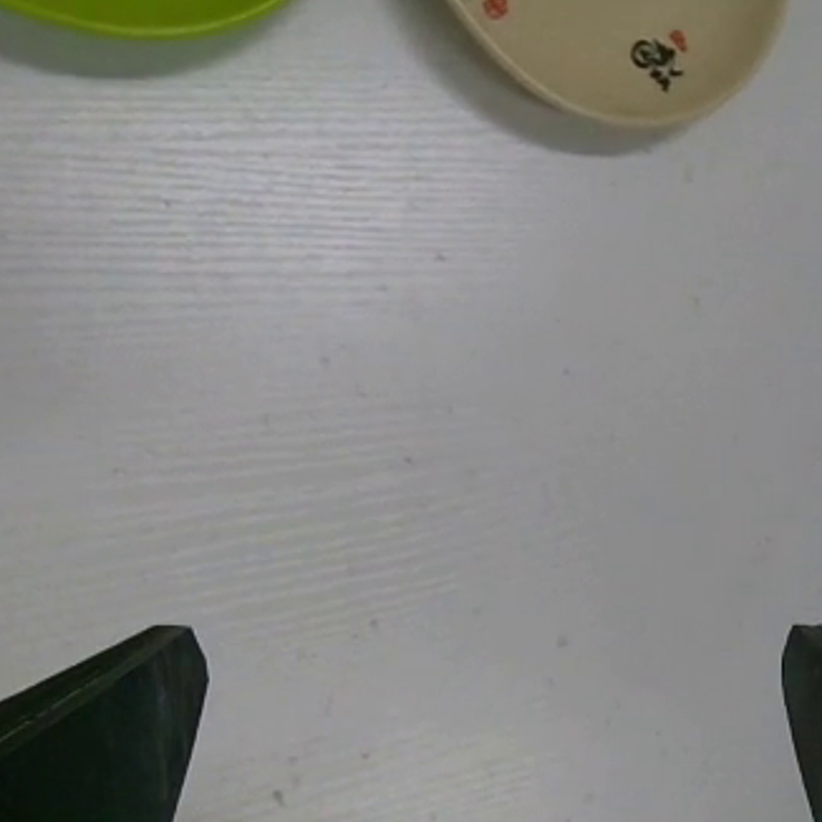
Prompt: If you had to point to where the beige plate at (634, 21) is, would you point left or right of centre?
A) left B) right
Response: B

Prompt: Turned upside down by a half turn, would the image show the beige plate at (634, 21) in its right half?
A) no B) yes
Response: A

